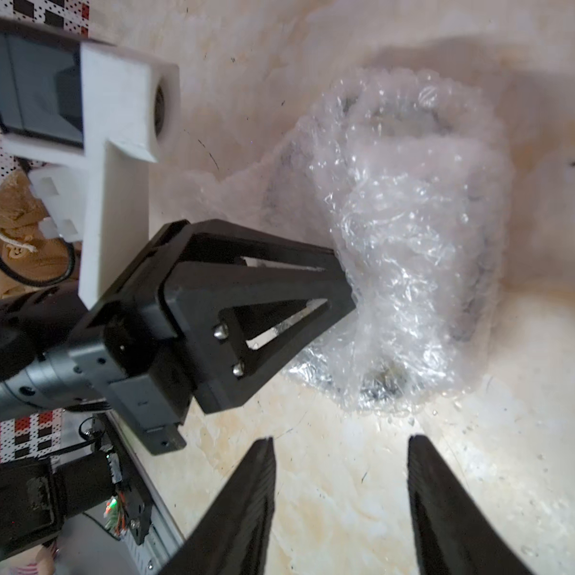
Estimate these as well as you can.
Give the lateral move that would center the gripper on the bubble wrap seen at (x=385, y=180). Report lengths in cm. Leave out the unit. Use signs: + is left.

-1.9

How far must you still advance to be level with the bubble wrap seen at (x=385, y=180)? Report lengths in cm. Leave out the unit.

6.7

